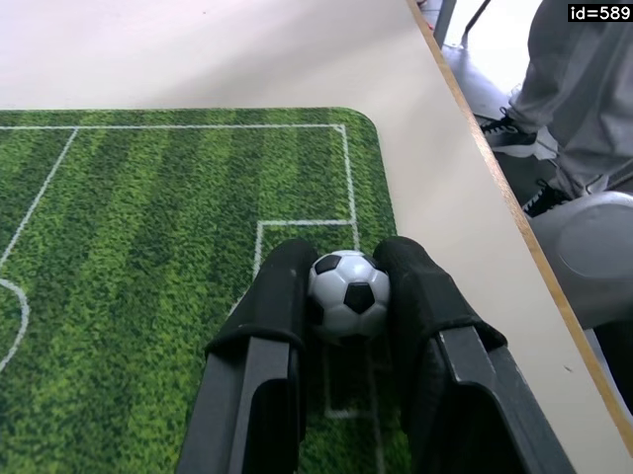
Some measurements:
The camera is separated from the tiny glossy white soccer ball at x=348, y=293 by 3.2 inches.
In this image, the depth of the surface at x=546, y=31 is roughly 34.5 inches.
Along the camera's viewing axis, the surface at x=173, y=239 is 4.8 inches out.
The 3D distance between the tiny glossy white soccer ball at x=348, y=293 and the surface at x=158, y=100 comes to 5.4 inches.
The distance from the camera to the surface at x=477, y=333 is 2.5 inches.
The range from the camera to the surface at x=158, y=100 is 6.6 inches.
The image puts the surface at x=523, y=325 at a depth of 4.0 inches.
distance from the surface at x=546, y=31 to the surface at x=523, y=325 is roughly 40.8 inches
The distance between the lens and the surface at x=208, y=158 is 5.6 inches.
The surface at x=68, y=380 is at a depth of 3.7 inches.
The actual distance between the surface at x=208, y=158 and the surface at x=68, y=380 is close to 3.3 inches.
